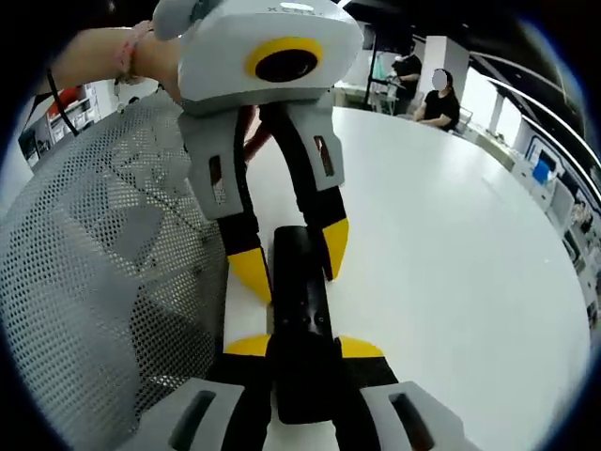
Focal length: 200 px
- Compute the depth of the spot at (439, 117) in camera coordinates. Roughly is fine.
- 118 cm.
- I'm wondering how far the spot at (372, 297) is from the spot at (241, 305). Roughly is fine.
- 10 cm.
- Based on this photo, what's the distance between the remote located at (300, 310) and the table located at (452, 244)? Roughly is fine.
- 19 cm.
